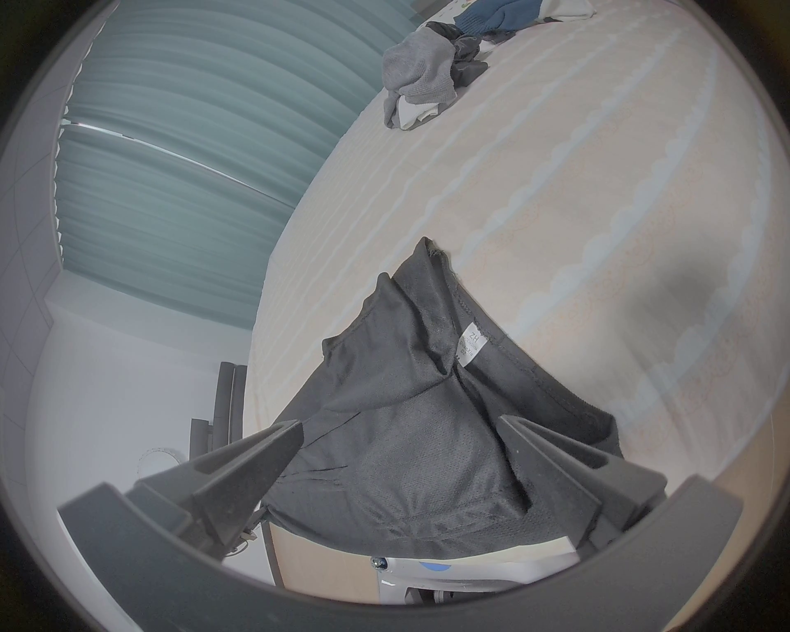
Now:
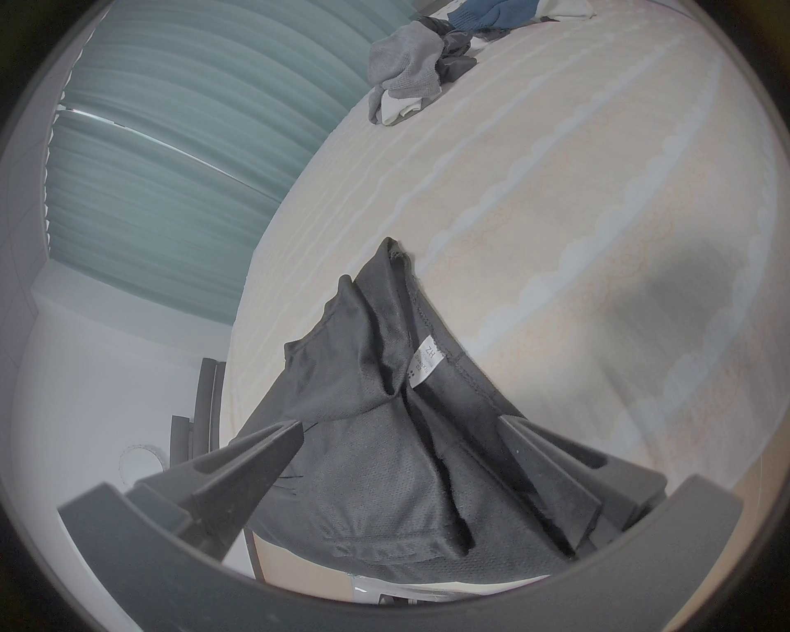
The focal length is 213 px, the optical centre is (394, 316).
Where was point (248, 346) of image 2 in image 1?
[273, 347]
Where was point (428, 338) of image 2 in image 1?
[471, 325]
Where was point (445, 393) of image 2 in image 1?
[492, 371]
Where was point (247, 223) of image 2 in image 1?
[262, 229]
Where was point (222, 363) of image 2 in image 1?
[241, 366]
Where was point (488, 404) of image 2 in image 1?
[531, 377]
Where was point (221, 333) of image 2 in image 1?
[239, 337]
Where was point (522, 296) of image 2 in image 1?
[552, 285]
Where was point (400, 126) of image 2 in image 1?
[419, 131]
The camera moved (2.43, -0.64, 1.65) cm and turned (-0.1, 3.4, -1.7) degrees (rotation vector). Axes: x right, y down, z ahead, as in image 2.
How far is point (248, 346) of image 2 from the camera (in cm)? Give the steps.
Match in image 1: (273, 347)
Lens distortion: too large to triangulate
Depth by eye: about 51.7 cm
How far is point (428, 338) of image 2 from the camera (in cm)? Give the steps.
Match in image 1: (471, 325)
Lens distortion: small
Without the rotation = (471, 325) rotated by (0.1, -3.4, 1.7) degrees = (457, 327)
Shift in x = 457 - 428 = 29 px
Pixels from centre = 457 - 394 = 63 px
Depth = (focal length * move right - pixels from centre * move ahead) / shift = (213 * 2.43 - 63 * 1.65) / 29 = (517.59 - 103.95) / 29 = 413.64 / 29 = 14.3 cm
